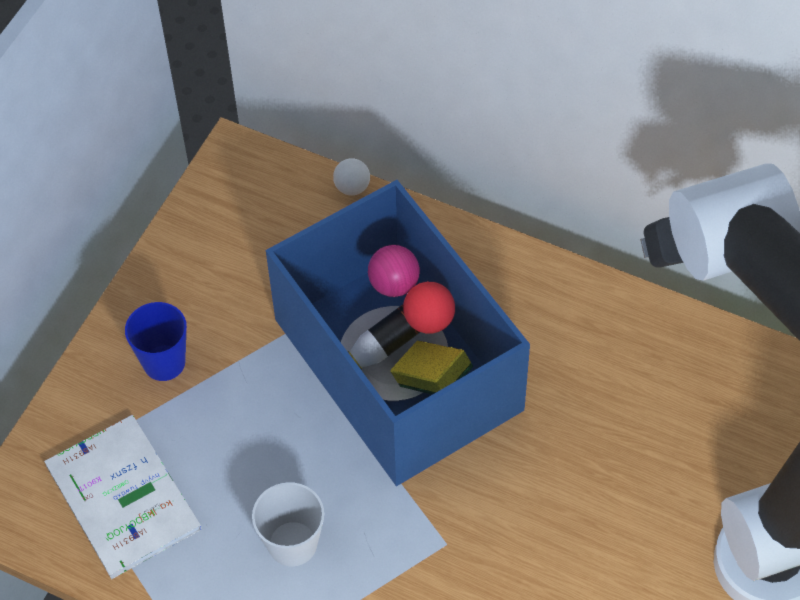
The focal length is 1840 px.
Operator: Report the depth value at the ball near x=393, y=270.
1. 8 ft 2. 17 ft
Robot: 1.
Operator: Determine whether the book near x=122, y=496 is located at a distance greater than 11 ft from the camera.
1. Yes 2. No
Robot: 2.
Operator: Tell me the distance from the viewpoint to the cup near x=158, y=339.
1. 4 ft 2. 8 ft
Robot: 2.
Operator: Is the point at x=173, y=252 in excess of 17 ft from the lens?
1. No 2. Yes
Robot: 1.
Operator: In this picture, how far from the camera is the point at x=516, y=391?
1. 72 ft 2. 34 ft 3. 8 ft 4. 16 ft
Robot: 3.
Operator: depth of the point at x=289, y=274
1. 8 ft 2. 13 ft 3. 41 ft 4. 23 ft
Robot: 1.
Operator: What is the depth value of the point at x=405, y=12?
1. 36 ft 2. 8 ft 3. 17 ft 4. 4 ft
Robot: 2.
